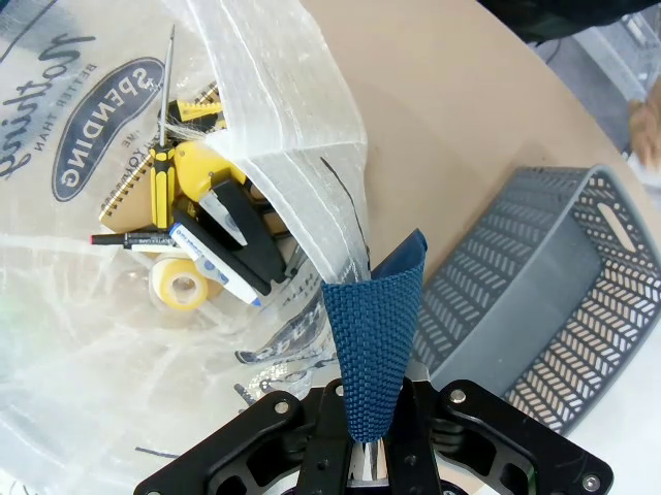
Operator: Depth comparison between the surface at (142,357) and the surface at (611,298): which is farther?
Robot: surface at (611,298)
Operator: how far away is the surface at (371,119) from the camera in this shot
Use cm. Leave out the unit.
Robot: 35.2
Operator: Work out how far the surface at (371,119) is from the surface at (142,357). Use cm. Leave out the unit.
Robot: 32.8
Operator: I'd like the distance from the camera to the surface at (176,341). Use cm. Leave out the unit.
Robot: 34.2
Operator: From the surface at (186,411), how far is the surface at (209,248)? Use cm. Leave out the unit.
Robot: 19.6
Operator: Identify whichever of the surface at (209,248) and the surface at (269,335) lies farther from the camera.
Robot: surface at (269,335)
